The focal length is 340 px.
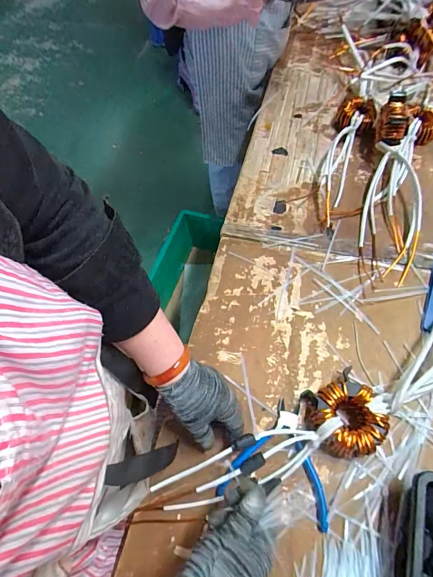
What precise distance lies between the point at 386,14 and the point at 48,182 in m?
1.011

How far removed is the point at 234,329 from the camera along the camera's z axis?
551 millimetres

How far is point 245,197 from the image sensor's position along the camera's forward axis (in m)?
0.675

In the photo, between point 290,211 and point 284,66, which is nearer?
point 290,211

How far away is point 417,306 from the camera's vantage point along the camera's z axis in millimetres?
538

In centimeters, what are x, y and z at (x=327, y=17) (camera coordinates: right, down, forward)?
(30.0, -73.4, 92.5)

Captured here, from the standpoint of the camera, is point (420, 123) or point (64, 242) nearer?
point (64, 242)

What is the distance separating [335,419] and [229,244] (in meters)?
0.340

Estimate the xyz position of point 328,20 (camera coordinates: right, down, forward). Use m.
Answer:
(0.307, -0.731, 0.931)

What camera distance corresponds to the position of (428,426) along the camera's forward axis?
1.484 ft

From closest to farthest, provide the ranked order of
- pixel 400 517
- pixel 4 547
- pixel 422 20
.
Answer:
pixel 4 547 → pixel 400 517 → pixel 422 20

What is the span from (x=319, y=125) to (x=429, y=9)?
0.372m

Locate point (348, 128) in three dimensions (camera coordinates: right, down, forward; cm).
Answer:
(27.4, -33.4, 71.0)

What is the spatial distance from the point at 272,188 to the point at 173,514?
576 mm

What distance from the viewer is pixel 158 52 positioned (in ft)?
7.616

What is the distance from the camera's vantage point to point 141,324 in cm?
34.9

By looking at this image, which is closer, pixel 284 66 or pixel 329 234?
pixel 329 234

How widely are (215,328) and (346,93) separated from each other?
0.656 meters

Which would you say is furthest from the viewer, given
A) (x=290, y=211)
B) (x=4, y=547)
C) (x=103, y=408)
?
(x=290, y=211)

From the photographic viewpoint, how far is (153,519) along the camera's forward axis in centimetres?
42.9

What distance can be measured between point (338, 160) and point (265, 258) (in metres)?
0.296

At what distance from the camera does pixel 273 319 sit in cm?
55.1

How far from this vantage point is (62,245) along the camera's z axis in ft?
0.982
